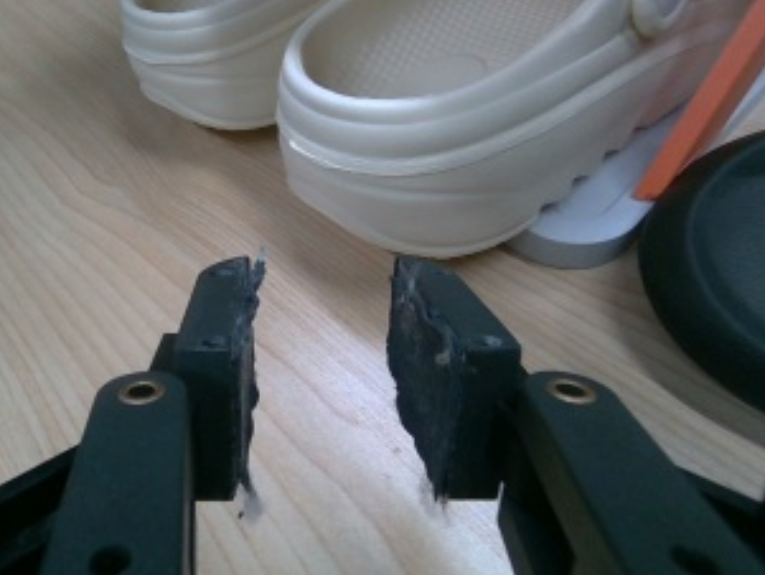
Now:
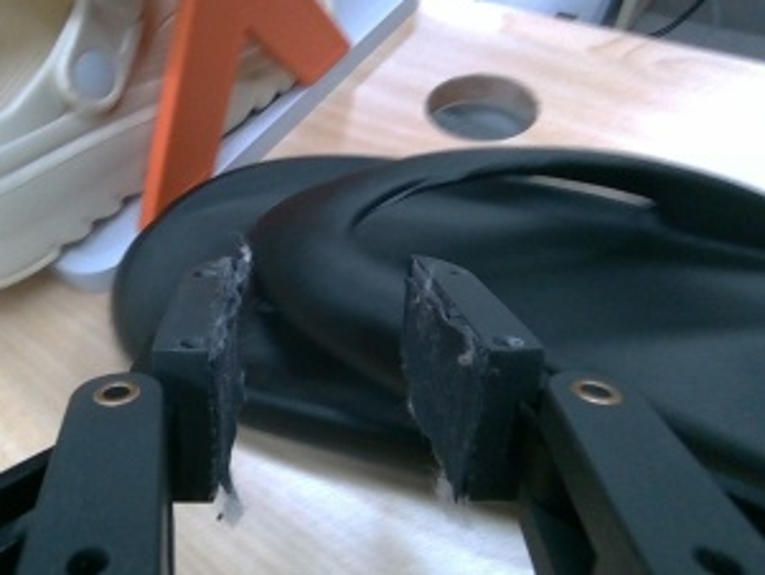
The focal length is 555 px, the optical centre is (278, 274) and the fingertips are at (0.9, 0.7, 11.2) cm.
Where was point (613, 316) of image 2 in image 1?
out of view
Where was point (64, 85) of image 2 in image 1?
out of view
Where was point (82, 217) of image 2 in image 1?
[575, 172]
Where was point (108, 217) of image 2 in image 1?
[586, 176]
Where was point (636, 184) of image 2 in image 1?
out of view
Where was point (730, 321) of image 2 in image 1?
out of view
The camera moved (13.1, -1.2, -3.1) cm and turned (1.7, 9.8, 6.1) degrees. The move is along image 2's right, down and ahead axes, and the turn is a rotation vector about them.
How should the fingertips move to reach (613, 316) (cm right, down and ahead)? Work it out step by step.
Same point in image 1: out of view, so can't triangulate
Depth by eye ≈ 16.6 cm
Right of the camera = (x − centre x) × depth / focal length = (613 − 278) × 16.6 / 555 = 10.0 cm
Down from the camera = (y − centre y) × depth / focal length = (316 − 274) × 16.6 / 555 = 1.3 cm
Offset = (right, down, depth) − fingertips = (10.0, 1.3, 16.6) − (0.9, 0.7, 11.2) = (9.1, 0.6, 5.4) cm
Would closing now pinch that exact spot? no
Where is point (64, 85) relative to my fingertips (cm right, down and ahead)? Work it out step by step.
Same point in image 1: out of view, so can't triangulate
Depth by eye ≈ 18.4 cm
Right of the camera = (x − centre x) × depth / focal length = (64 − 278) × 18.4 / 555 = -7.1 cm
Down from the camera = (y − centre y) × depth / focal length = (85 − 274) × 18.4 / 555 = -6.3 cm
Offset = (right, down, depth) − fingertips = (-7.1, -6.3, 18.4) − (0.9, 0.7, 11.2) = (-8.0, -7.0, 7.2) cm
Would closing now pinch that exact spot? no
